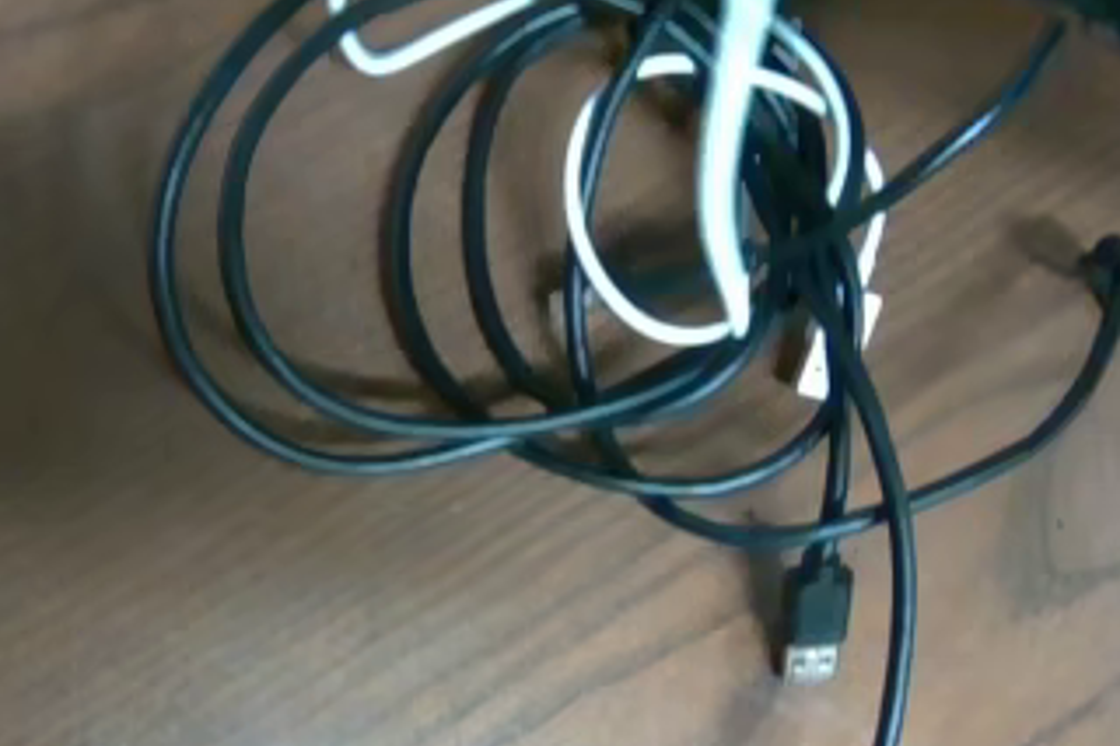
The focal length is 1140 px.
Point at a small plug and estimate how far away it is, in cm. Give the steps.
Position in the image: (820, 583)
Endpoints: (808, 685), (822, 556)
Size in pixels = sqrt((822 - 808)^2 + (685 - 556)^2) = 130 px
True size ≈ 3.0 cm
Distance = focal length * true size / size in pixels = 1140 * 3.0 / 130 = 26.3 cm
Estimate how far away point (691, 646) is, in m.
0.259
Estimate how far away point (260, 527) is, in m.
0.242
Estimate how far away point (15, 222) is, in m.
0.240
